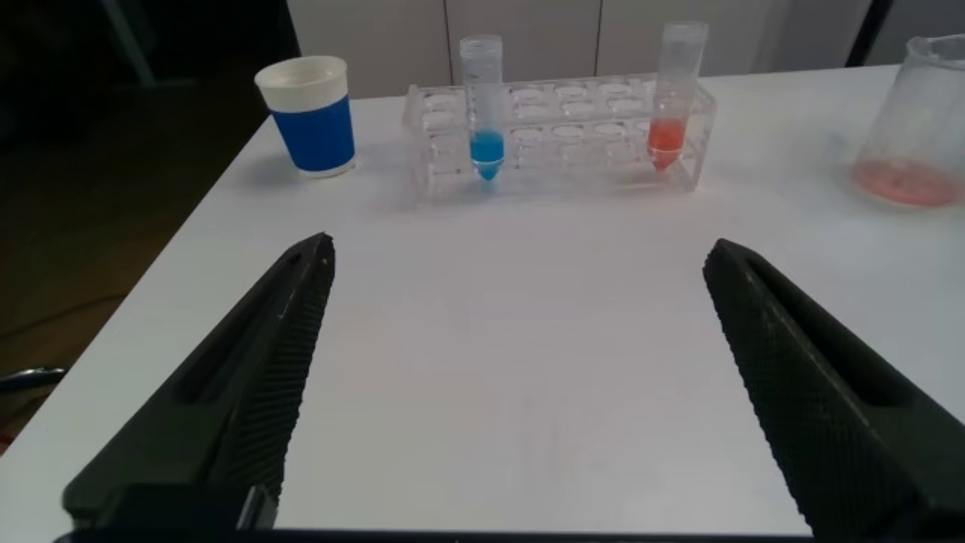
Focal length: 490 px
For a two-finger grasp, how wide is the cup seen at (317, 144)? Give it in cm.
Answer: about 6.3 centimetres
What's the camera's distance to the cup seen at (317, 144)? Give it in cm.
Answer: about 43.5 centimetres
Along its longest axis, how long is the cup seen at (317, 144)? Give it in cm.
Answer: about 10.9 centimetres
